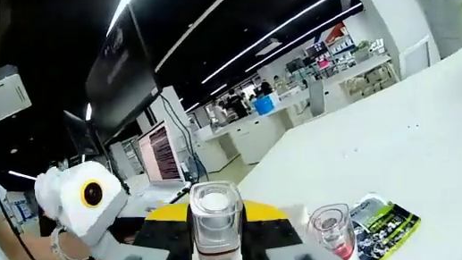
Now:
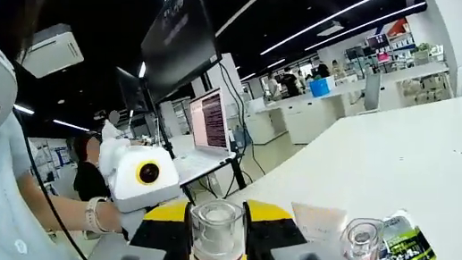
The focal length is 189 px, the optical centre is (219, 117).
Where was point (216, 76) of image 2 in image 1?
[159, 109]
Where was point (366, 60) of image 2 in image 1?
[307, 70]
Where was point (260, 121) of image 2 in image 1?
[210, 149]
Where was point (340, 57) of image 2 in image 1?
[281, 72]
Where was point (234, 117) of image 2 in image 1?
[184, 149]
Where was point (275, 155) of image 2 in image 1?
[231, 176]
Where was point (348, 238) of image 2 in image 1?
[315, 227]
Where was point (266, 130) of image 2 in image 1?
[218, 157]
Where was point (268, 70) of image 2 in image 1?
[211, 97]
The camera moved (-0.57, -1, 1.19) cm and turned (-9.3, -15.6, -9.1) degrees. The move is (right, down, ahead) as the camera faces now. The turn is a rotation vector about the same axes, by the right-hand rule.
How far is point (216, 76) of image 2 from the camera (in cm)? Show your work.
In image 1: (159, 109)
Lens distortion: small
Corrected for the turn = (159, 109) rotated by (9.3, 15.6, 9.1) degrees = (216, 74)
Parallax in y = 74 - 76 = -2 px, too small to triangulate
Depth ≈ 459.8 cm
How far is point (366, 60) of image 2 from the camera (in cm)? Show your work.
In image 1: (307, 70)
Lens distortion: too large to triangulate
Depth ≈ 368.8 cm
